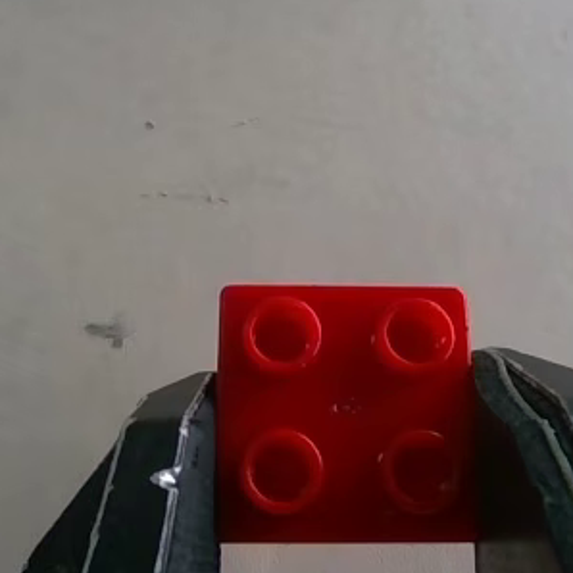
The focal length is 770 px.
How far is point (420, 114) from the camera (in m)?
0.173
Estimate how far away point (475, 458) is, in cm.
8.5
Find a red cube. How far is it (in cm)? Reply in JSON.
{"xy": [343, 379], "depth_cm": 8.7}
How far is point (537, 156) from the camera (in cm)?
17.0
